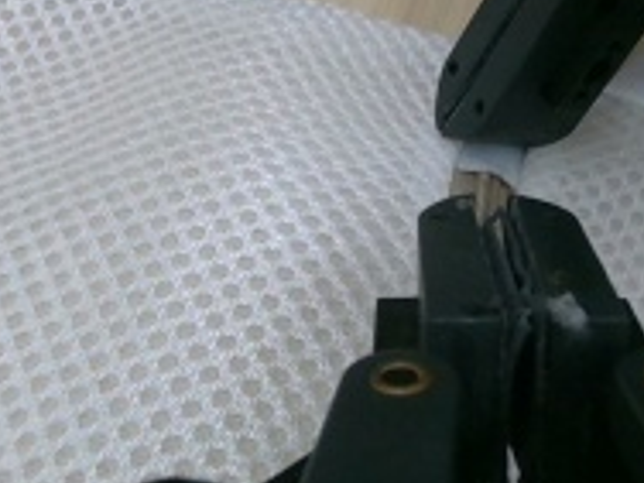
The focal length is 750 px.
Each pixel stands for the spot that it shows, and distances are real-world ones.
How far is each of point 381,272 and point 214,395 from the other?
0.112ft

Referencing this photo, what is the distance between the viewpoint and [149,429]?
120 millimetres

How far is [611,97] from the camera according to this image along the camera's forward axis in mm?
146

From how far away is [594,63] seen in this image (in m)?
0.122

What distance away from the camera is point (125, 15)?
0.158 metres

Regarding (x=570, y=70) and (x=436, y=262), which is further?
(x=570, y=70)

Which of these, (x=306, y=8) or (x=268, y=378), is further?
(x=306, y=8)

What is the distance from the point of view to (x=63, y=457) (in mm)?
119

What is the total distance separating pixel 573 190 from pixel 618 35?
0.104 ft

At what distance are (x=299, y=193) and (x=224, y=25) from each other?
44mm

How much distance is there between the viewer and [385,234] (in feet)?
0.440

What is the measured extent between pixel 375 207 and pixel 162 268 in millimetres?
38

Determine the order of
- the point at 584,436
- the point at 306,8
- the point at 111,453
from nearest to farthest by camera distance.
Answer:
the point at 584,436
the point at 111,453
the point at 306,8

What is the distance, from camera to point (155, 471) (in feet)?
0.383

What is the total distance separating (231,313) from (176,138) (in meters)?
0.037

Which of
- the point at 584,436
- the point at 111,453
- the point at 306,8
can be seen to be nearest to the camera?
the point at 584,436

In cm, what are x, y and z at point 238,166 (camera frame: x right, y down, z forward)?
(-1.5, -1.4, 14.0)

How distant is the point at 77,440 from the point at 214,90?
0.068 metres

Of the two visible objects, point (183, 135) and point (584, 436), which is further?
point (183, 135)

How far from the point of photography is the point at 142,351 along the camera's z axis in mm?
125

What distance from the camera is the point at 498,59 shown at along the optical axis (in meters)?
0.125

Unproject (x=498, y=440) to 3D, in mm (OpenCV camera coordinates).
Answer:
(18, 21, 76)

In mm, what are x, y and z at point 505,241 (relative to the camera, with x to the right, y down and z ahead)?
(23, 0, 91)
